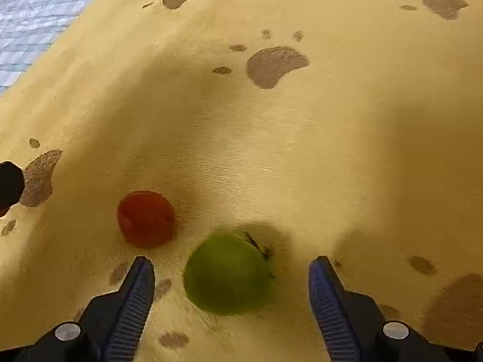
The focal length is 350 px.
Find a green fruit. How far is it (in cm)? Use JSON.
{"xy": [227, 277], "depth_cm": 12.7}
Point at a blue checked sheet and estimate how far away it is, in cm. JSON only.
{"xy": [4, 33], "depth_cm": 40.1}
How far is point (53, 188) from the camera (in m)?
0.197
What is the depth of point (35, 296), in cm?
16.1
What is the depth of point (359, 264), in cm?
13.8
